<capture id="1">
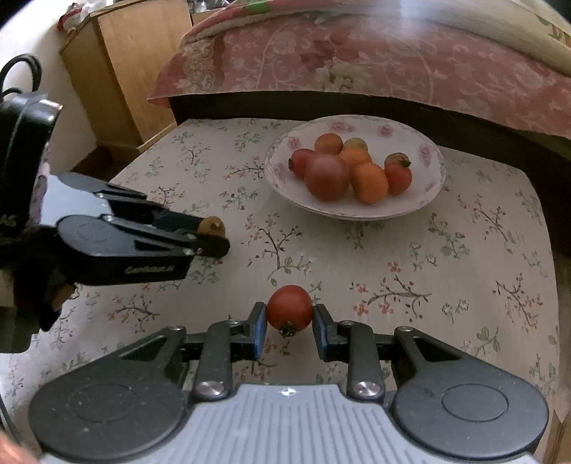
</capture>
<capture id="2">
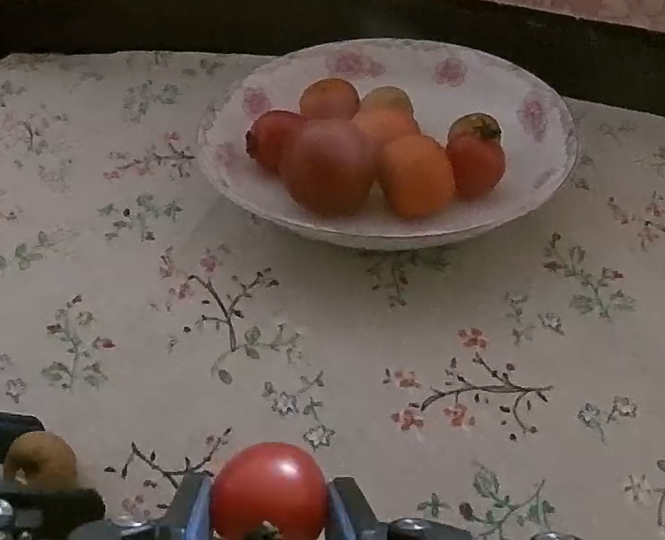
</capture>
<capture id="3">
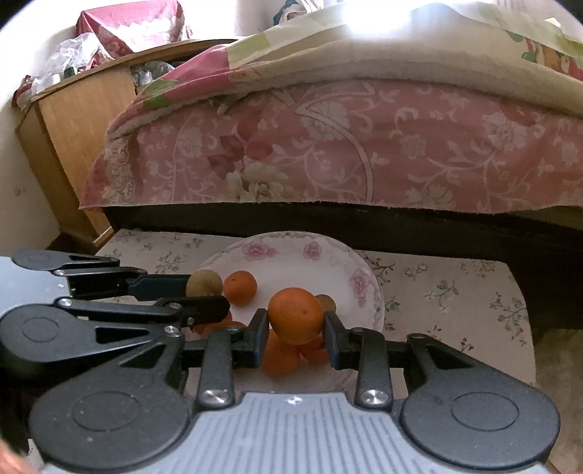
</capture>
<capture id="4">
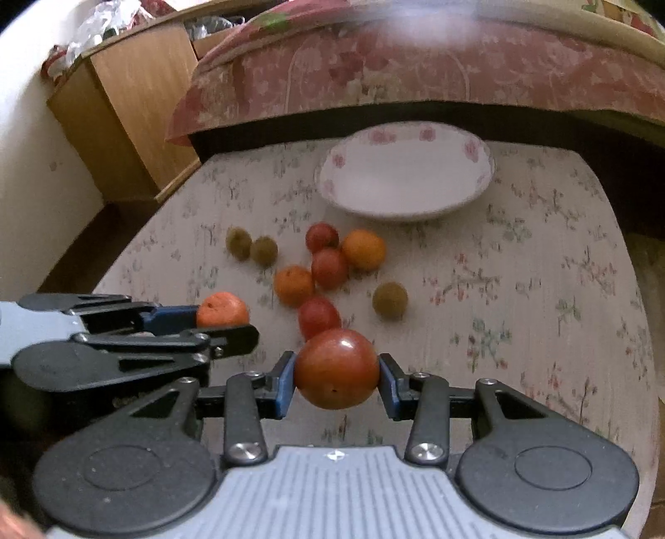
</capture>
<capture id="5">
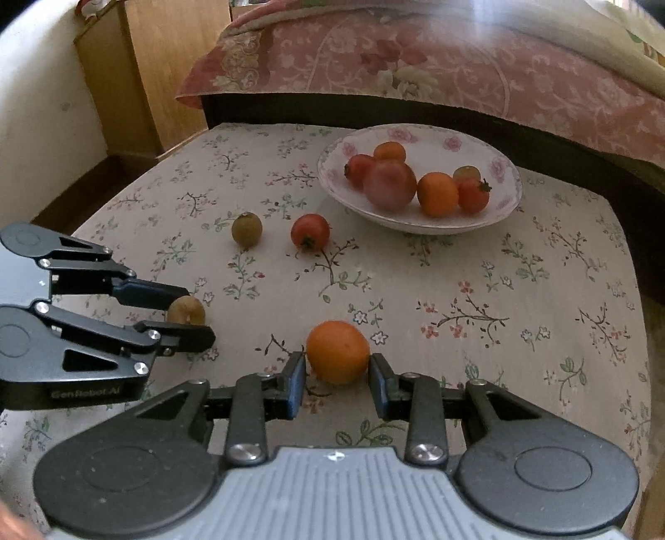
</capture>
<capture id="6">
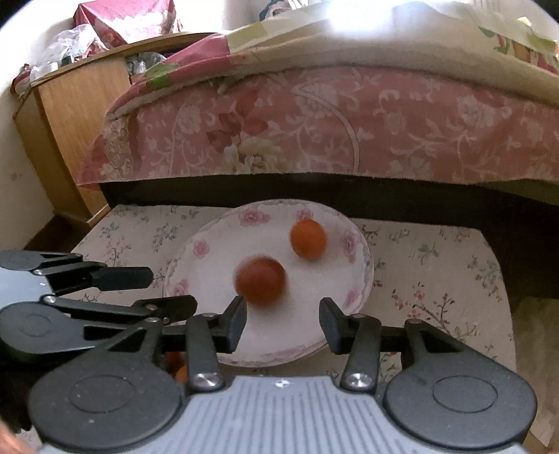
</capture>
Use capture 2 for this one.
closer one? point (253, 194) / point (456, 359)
Point (456, 359)
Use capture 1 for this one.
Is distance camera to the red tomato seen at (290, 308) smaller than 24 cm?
Yes
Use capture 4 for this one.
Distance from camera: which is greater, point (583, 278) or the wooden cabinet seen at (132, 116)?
The wooden cabinet seen at (132, 116)
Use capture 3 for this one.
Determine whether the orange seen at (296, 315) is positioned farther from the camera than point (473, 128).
No
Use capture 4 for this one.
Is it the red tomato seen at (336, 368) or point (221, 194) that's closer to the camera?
The red tomato seen at (336, 368)
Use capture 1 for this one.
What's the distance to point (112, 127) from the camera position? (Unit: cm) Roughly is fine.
About 77 cm
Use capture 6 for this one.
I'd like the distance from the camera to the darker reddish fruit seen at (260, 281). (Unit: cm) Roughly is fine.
About 20 cm
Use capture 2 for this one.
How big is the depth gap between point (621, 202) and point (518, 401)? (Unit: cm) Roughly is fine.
About 8 cm
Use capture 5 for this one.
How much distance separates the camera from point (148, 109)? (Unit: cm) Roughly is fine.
About 62 cm
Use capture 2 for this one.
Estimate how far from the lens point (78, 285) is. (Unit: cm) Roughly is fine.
About 28 cm
